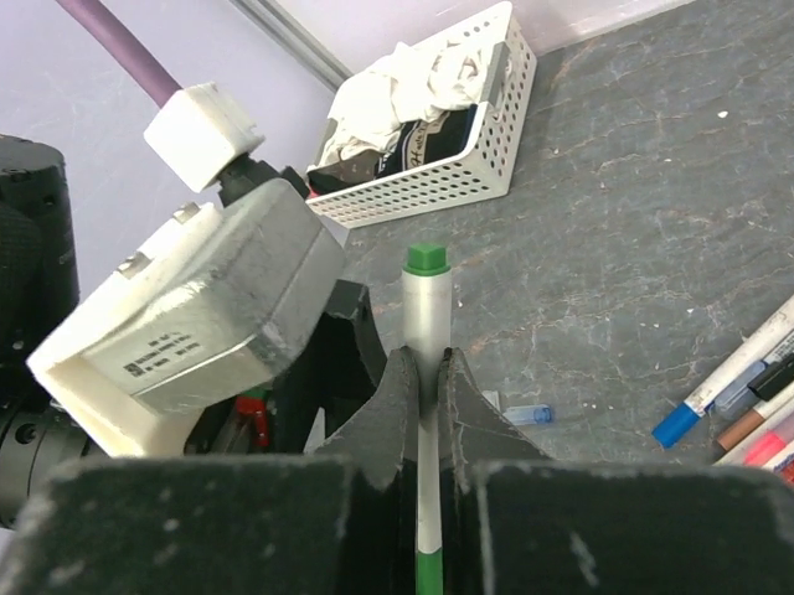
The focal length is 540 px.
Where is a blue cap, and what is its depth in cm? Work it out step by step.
Pixel: (682, 418)
Edge pixels: (659, 441), (691, 409)
Span in the image = √((691 − 659)² + (441 − 409)²) = 45 px
True span ≈ 3.0 cm
Distance = focal length × true span ÷ span in the image = 540 × 3.0 ÷ 45 = 36.0 cm
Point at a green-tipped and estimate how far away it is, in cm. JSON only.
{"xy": [427, 254], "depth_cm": 12.7}
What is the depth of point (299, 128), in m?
0.777
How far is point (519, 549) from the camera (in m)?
0.031
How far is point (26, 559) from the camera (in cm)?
3.1
